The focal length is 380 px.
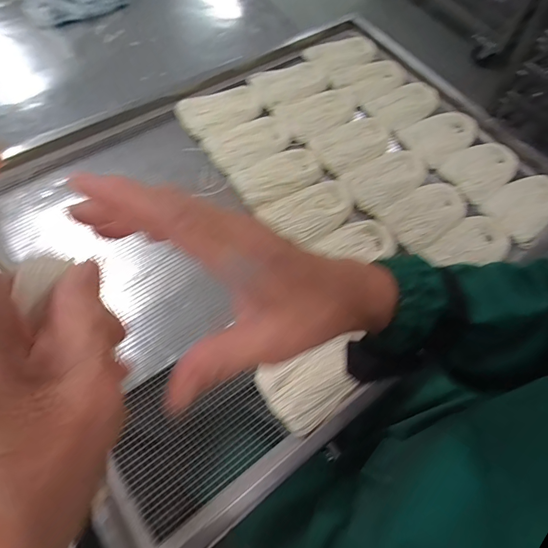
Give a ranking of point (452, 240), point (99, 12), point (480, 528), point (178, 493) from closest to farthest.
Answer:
1. point (480, 528)
2. point (178, 493)
3. point (452, 240)
4. point (99, 12)

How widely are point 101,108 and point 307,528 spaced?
0.730 meters

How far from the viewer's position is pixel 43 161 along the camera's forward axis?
2.064 ft

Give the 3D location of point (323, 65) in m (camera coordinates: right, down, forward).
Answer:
(0.098, -0.413, 0.746)

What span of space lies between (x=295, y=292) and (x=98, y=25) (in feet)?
2.977

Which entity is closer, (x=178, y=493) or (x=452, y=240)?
(x=178, y=493)

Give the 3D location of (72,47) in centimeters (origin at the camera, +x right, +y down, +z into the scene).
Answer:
(-42.2, -47.8, 82.0)

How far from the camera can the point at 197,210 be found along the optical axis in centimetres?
18.4

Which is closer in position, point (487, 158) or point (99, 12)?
point (487, 158)

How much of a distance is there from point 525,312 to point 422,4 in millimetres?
2641

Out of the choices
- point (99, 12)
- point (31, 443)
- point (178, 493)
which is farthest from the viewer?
point (99, 12)

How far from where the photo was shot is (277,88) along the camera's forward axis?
0.673 meters

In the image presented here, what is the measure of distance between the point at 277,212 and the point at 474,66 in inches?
93.35

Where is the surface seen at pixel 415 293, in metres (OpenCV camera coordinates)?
(0.091, 0.012, 0.240)

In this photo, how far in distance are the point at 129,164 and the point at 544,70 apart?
4.129 ft

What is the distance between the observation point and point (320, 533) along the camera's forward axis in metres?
0.404

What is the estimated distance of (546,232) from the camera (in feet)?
1.857

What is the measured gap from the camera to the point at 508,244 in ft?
1.840

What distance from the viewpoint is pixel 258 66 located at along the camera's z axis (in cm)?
75.3

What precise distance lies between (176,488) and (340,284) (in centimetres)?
32.8

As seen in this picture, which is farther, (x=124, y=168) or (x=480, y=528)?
(x=124, y=168)

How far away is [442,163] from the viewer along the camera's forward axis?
61.4 centimetres

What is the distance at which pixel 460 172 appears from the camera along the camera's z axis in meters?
0.616
